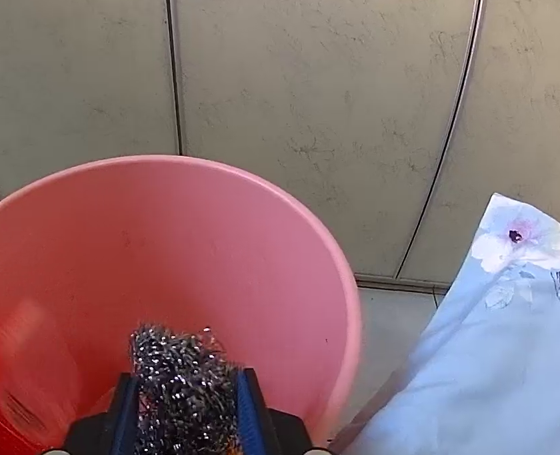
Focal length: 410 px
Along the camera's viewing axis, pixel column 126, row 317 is 31.4 centimeters out.
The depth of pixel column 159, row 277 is 30.3 centimeters.
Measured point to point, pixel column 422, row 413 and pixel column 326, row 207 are 53.3 centimeters apart.
